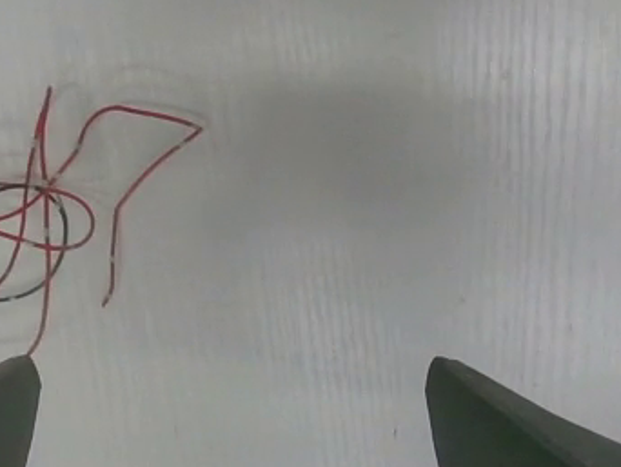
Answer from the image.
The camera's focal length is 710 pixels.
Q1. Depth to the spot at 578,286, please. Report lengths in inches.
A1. 9.2 inches

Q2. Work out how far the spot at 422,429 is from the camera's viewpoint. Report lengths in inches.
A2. 9.9 inches

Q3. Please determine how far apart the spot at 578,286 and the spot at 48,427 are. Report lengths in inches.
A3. 7.9 inches

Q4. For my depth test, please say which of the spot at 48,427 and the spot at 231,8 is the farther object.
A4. the spot at 48,427

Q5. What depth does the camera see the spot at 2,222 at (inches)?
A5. 9.8 inches

